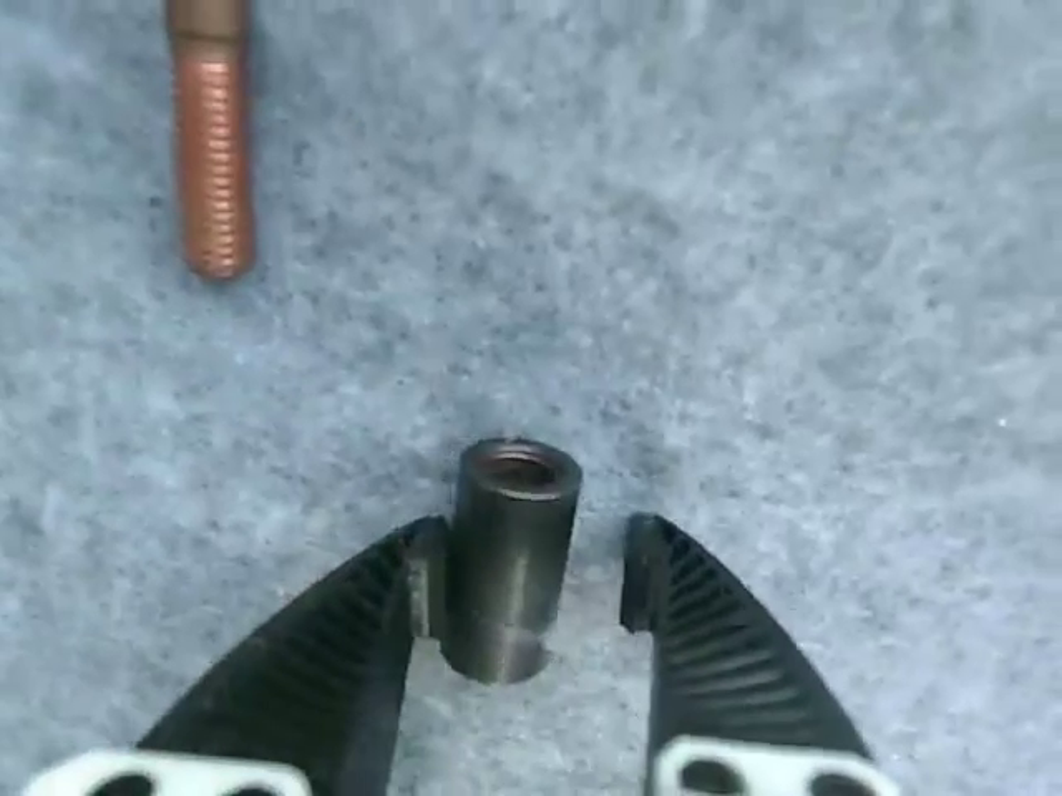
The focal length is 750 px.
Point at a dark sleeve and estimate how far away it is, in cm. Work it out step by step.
Position in the image: (501, 581)
Opposite edges: (486, 682), (526, 440)
Span in the image = sqrt((526 - 486)^2 + (682 - 440)^2) = 245 px
Real span: about 3.6 cm
Distance = focal length * real span / span in the image = 750 * 3.6 / 245 = 11.0 cm
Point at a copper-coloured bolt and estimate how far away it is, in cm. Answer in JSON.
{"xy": [213, 166], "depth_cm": 9.2}
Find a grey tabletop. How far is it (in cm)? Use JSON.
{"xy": [830, 249], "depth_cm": 10.4}
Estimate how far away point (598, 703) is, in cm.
13.3
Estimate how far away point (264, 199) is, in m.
0.100
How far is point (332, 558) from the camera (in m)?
0.121
